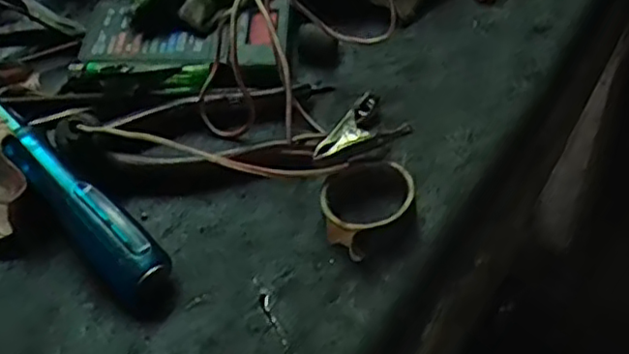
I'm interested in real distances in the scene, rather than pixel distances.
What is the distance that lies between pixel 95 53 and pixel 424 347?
24.0cm

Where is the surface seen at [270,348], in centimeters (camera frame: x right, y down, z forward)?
(-1.8, 7.1, 27.3)

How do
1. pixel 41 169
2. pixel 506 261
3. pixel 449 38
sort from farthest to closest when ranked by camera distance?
pixel 449 38 > pixel 506 261 > pixel 41 169

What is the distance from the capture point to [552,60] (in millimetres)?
365

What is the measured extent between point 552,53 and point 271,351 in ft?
0.747

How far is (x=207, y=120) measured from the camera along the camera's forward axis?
35.3 cm

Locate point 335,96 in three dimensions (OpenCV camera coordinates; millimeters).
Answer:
(12, -46, 372)

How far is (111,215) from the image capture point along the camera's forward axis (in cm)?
29.3

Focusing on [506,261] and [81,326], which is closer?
[81,326]

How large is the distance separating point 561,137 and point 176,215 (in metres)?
0.243

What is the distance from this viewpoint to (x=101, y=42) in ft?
1.240

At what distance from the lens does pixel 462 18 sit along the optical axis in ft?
1.323

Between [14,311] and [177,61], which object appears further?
[177,61]

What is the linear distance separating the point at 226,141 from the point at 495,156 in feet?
0.463

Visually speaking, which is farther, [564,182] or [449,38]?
[564,182]

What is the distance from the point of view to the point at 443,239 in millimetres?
303

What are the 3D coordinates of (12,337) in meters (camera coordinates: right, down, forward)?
(-0.135, 0.072, 0.294)

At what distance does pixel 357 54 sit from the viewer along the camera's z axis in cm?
39.1

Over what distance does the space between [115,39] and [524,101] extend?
0.232m

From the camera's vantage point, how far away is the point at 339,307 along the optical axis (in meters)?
0.280

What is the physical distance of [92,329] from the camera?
291 mm

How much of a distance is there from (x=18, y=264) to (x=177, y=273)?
79 millimetres

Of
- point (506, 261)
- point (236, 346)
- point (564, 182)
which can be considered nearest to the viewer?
point (236, 346)
